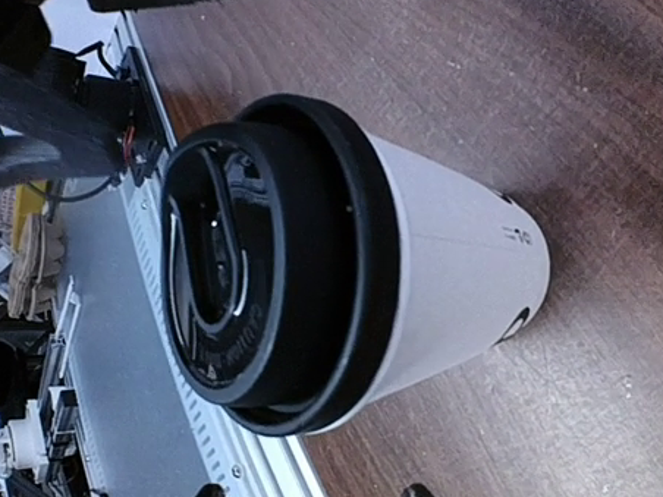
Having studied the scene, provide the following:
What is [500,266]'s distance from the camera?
0.464 feet

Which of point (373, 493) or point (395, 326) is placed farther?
point (373, 493)

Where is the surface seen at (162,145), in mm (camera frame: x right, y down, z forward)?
(-163, -99, 455)

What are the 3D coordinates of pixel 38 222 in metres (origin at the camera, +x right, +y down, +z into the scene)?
(-0.485, -0.043, 0.728)

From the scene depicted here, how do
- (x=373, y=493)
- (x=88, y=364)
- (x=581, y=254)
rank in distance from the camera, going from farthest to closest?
(x=88, y=364)
(x=373, y=493)
(x=581, y=254)

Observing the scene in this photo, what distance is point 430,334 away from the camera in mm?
116

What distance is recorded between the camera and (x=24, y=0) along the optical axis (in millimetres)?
127

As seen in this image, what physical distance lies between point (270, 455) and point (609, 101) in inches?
11.16

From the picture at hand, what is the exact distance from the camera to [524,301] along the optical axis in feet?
0.536

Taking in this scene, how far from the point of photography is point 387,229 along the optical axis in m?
0.098

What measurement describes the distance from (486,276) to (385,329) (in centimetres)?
4.8

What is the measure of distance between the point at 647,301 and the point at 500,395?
0.242 feet

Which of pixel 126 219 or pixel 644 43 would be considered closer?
pixel 644 43

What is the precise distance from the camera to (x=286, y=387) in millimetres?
104

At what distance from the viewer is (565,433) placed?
0.173 m

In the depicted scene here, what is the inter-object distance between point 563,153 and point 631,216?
0.037 m

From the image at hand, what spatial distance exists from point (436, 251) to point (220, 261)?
0.174 ft

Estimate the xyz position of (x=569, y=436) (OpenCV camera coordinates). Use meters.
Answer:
(0.094, 0.073, 0.172)

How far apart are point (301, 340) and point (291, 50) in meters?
0.261

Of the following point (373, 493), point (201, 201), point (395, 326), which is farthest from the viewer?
point (373, 493)

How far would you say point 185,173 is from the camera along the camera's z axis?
5.03 inches

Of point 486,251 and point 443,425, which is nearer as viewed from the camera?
point 486,251

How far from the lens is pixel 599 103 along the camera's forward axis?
6.60 inches
